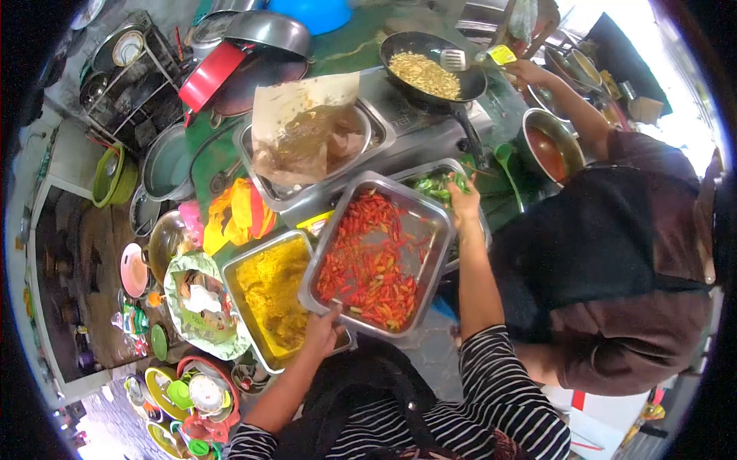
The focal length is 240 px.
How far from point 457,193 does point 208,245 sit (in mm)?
681

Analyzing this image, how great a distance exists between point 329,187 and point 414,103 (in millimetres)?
351

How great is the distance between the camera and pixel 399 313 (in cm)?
51.6

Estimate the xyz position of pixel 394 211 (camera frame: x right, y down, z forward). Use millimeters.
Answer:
(61, -54, 564)

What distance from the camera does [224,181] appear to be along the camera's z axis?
60.1cm

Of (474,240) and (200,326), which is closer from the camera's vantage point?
(474,240)

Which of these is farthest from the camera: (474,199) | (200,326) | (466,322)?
(200,326)

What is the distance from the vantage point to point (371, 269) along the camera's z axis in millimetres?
526

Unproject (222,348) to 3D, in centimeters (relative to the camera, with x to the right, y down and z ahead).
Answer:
(-49.3, 38.6, 61.7)

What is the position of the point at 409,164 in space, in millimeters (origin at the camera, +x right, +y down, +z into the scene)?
(108, -184, 600)

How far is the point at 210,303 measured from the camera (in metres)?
0.659

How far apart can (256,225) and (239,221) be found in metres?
0.054

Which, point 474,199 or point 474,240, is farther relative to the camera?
point 474,199

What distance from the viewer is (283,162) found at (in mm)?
469

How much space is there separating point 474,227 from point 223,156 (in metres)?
0.710

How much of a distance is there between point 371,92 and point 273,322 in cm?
71.3

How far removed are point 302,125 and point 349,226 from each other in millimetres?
270

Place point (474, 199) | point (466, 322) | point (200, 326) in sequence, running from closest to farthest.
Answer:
point (466, 322)
point (474, 199)
point (200, 326)

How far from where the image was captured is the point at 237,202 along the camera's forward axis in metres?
0.515

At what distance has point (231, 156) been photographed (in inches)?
23.78

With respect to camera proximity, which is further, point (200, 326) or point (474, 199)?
point (200, 326)

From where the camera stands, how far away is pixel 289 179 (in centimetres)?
38.8

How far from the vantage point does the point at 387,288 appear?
529mm
